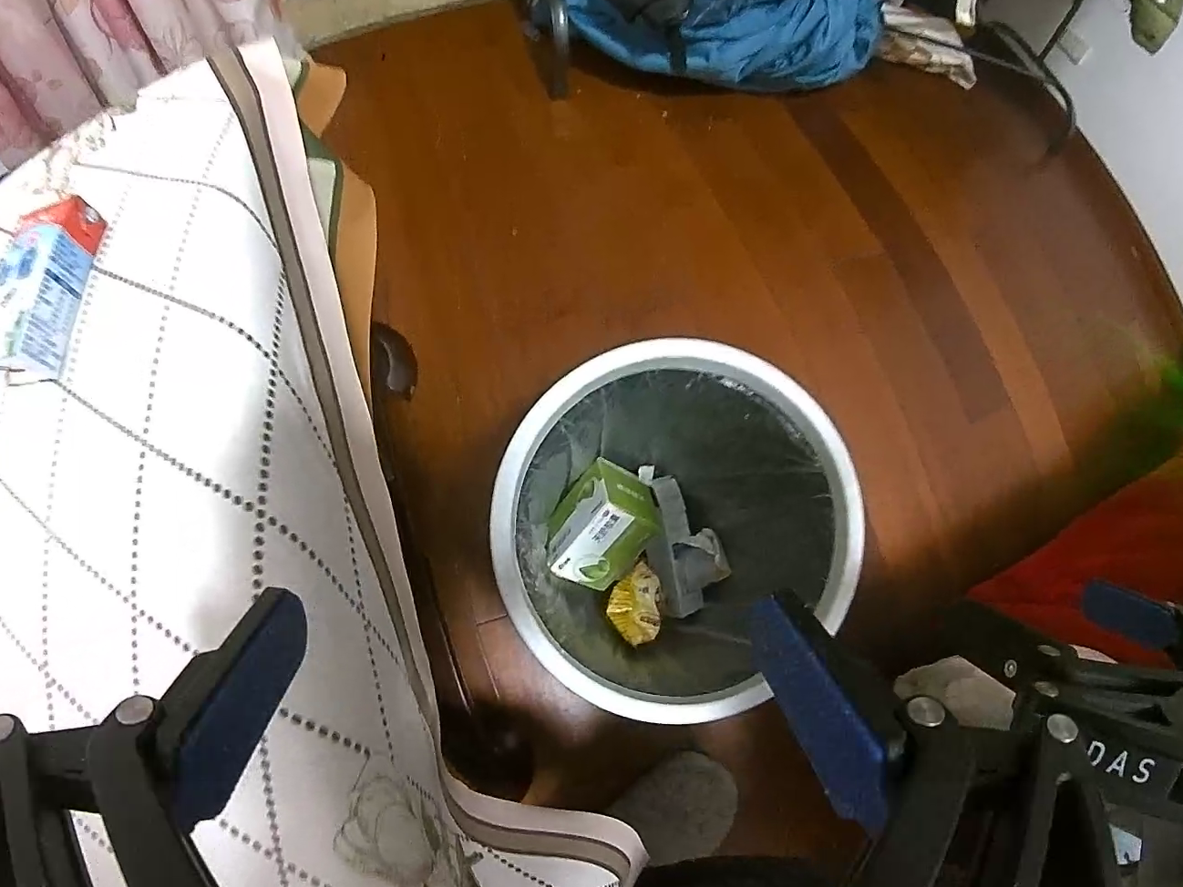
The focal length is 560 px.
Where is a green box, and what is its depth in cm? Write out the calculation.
Pixel: (600, 530)
Edges: (563, 578), (638, 477)
Size in pixels = sqrt((638 - 563)**2 + (578 - 477)**2) = 126 px
Actual size ~ 10.9 cm
Distance = focal length * actual size / size in pixels = 560 * 10.9 / 126 = 48.4 cm
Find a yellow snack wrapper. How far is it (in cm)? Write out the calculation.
Pixel: (635, 596)
Edges: (614, 627), (661, 587)
Size in pixels = sqrt((661 - 614)**2 + (627 - 587)**2) = 62 px
Actual size ~ 5.3 cm
Distance = focal length * actual size / size in pixels = 560 * 5.3 / 62 = 47.9 cm
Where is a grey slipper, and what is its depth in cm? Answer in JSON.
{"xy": [681, 806], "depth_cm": 43.8}
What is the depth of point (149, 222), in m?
0.205
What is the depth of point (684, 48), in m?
0.650
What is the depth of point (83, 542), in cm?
16.4
